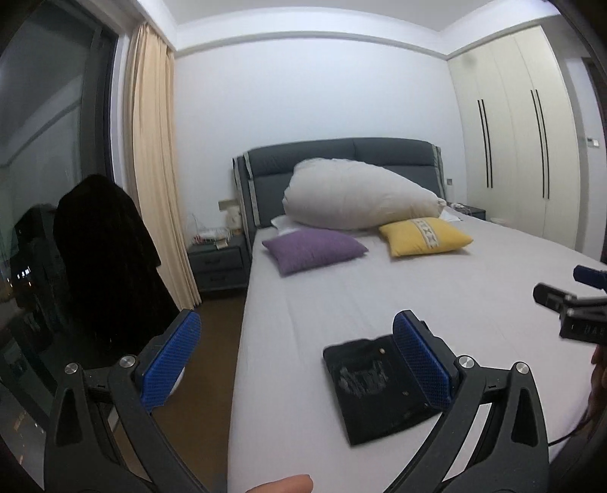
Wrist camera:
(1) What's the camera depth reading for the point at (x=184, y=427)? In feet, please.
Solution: Roughly 2.6 feet
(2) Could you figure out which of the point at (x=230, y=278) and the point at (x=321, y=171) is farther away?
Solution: The point at (x=230, y=278)
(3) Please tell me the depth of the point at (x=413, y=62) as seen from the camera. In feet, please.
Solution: Roughly 6.2 feet
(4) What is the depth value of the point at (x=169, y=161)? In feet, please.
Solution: Roughly 5.6 feet
